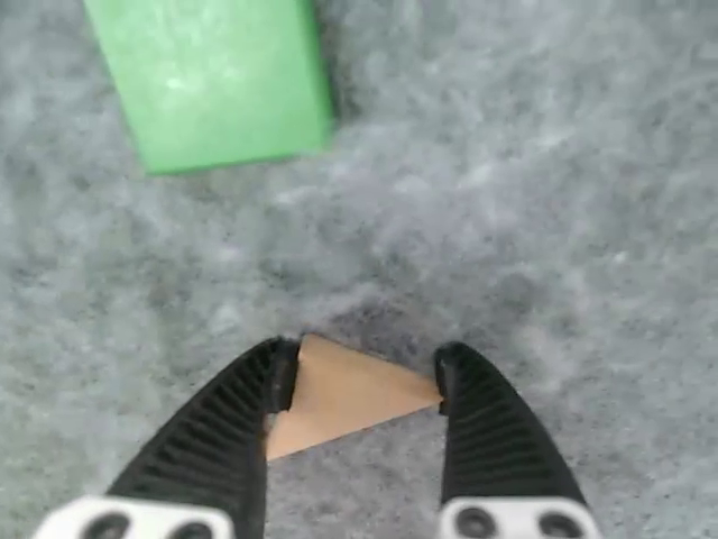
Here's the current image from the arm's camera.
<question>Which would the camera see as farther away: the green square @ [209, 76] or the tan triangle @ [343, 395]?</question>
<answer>the tan triangle</answer>
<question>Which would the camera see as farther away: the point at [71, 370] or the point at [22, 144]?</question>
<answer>the point at [71, 370]</answer>
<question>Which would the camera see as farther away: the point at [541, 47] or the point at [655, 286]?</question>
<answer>the point at [655, 286]</answer>
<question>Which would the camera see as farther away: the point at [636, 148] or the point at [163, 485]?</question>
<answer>the point at [636, 148]</answer>
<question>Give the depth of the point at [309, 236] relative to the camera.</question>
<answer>10.7 centimeters</answer>
